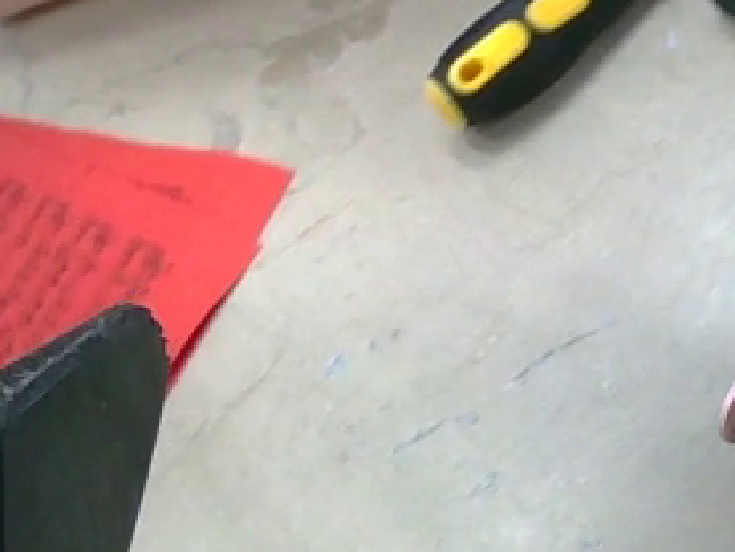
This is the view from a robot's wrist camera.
- If I'm looking through this camera, how far away is the surface at (401,184)?
1. 0.39 metres
2. 0.56 metres
- 1
- Tell which is farther away: the surface at (640,540) or the surface at (144,218).
1. the surface at (144,218)
2. the surface at (640,540)
- 1
- Does the surface at (571,492) appear closer to the camera than the surface at (293,104) in this picture?
1. No
2. Yes
- 2
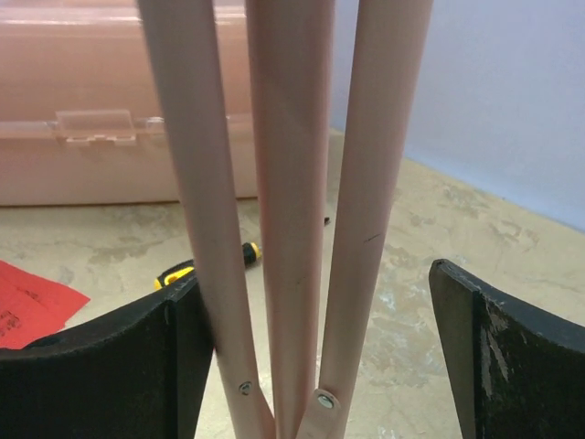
- If I'm looking through this camera, how far away is the surface at (136,308)?
1. 0.10 metres
2. 0.20 metres
3. 0.14 metres
- 1
- Tell which is farther away: the surface at (184,230) or the surface at (198,175).
1. the surface at (184,230)
2. the surface at (198,175)
- 1
- Does the surface at (482,240) appear closer to the camera than the surface at (309,39) in this picture?
1. Yes
2. No
- 2
